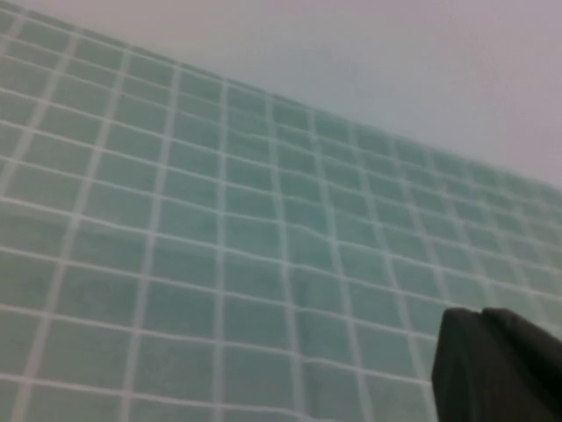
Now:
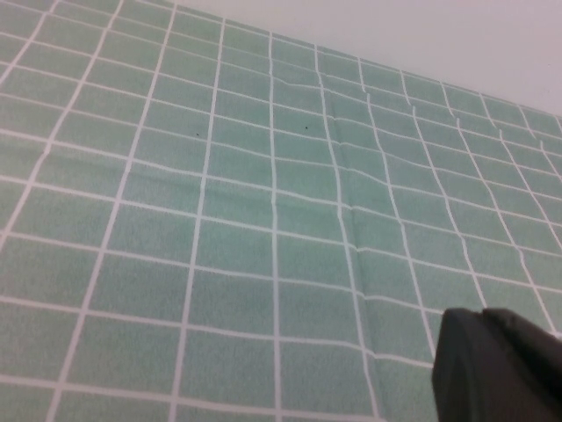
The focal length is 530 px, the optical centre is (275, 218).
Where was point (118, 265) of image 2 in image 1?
[54, 333]
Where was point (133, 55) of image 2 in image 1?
[85, 102]
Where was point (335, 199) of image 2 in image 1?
[280, 256]
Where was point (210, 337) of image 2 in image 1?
[146, 411]
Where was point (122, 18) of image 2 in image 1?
[74, 60]
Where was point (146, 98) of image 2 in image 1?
[95, 147]
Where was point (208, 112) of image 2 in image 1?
[158, 164]
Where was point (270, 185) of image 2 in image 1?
[217, 242]
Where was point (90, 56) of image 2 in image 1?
[39, 101]
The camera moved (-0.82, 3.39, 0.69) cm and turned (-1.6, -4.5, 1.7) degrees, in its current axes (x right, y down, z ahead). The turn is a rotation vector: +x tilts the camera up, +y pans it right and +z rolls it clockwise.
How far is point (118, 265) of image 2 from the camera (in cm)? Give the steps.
Same point in image 1: (54, 333)
Lens distortion: small
With the camera's turn undone = (54, 333) rotated by (1.6, 4.5, -1.7) degrees = (106, 320)
Parallax in y = 320 - 265 = 55 px
Pixels from centre = 320 - 218 = 102 px
Depth = (focal length * move down - pixels from centre * move ahead) / parallax = (530 * 3.39 - 102 * 0.69) / 55 = (1796.7 - 70.38) / 55 = 1726.32 / 55 = 31.4 cm
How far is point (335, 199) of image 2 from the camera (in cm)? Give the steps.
Same point in image 1: (280, 256)
Lens distortion: small
With the camera's turn undone = (280, 256) rotated by (1.6, 4.5, -1.7) degrees = (323, 240)
Parallax in y = 240 - 199 = 41 px
Pixels from centre = 240 - 218 = 22 px
Depth = (focal length * move down - pixels from centre * move ahead) / parallax = (530 * 3.39 - 22 * 0.69) / 41 = (1796.7 - 15.18) / 41 = 1781.52 / 41 = 43.5 cm
